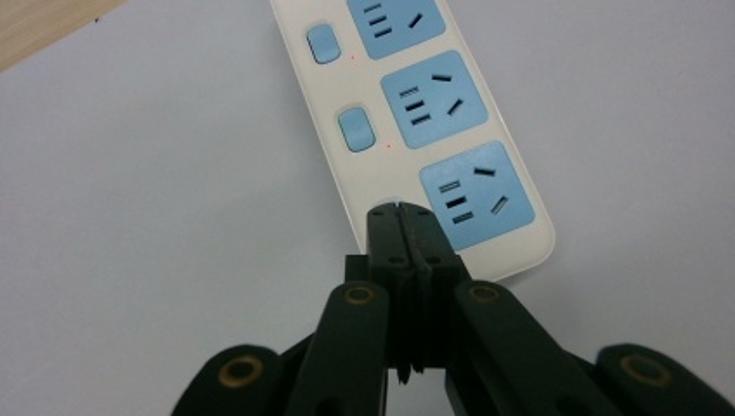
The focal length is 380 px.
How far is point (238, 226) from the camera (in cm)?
18.2
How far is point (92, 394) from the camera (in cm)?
17.5
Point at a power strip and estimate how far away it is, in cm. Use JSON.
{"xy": [416, 143], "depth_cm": 14.8}
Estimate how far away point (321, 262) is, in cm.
17.4
